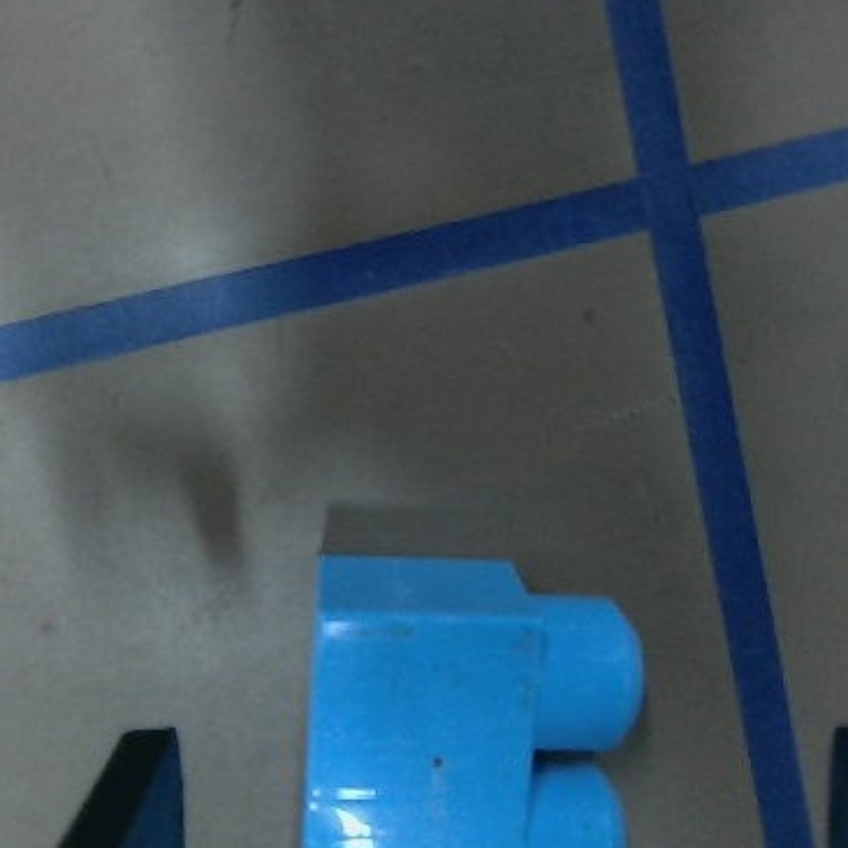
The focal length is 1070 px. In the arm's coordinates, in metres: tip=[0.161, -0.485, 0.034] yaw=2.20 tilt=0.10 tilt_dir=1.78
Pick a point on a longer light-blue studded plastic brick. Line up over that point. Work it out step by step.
Longer light-blue studded plastic brick: at (425, 751)
Spot straight below the gripper: (505, 722)
Gap right in the image ~ -0.012 m
Gap up in the image ~ -0.004 m
Image right, in the arm's axes = (cos(yaw), sin(yaw)) = (cos(2.20), sin(2.20)) = (-0.589, 0.808)
Image up, in the arm's axes = (-sin(yaw), cos(yaw)) = (-0.808, -0.589)
Move = gap right * image right + gap up * image up = -0.012 * (-0.589, 0.808) + (-0.004) * (-0.808, -0.589) = (0.010, -0.007) m
New position = tip + move = (0.161, -0.485) + (0.010, -0.007) = (0.171, -0.492) m
Distance to move = sqrt(0.010**2 + (-0.007)**2) = 0.012 m
Lined up to begin with (within 0.02 m)? 0.012 < 0.02, so yes
